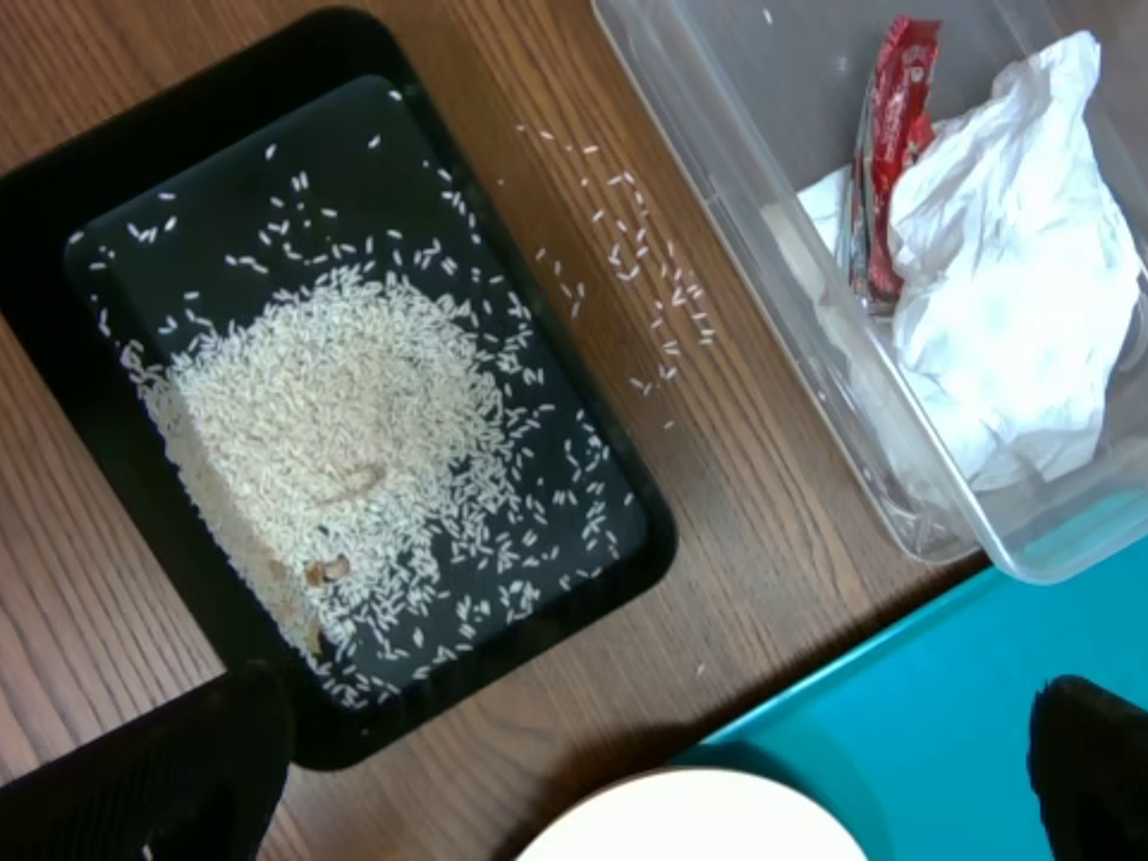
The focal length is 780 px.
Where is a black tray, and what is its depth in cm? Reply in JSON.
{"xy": [84, 190], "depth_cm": 32.6}
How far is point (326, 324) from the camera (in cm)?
34.4
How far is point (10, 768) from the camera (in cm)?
33.1
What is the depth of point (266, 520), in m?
0.341
